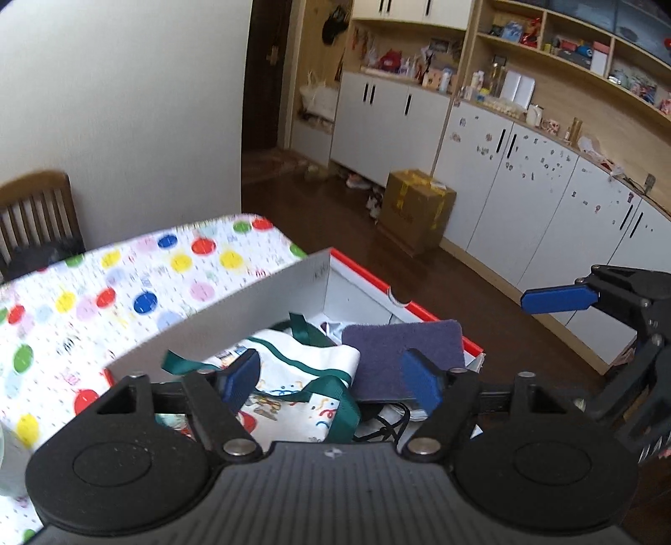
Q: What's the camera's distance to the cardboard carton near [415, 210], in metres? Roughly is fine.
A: Approx. 1.68 m
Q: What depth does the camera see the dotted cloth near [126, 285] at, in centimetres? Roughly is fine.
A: Approx. 39 cm
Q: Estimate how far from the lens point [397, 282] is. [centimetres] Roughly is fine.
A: Approx. 163 cm
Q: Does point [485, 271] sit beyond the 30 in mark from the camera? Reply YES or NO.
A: YES
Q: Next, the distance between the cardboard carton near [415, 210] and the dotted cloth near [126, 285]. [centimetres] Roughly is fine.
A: Approx. 154 cm
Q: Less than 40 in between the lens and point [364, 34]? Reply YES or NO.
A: NO
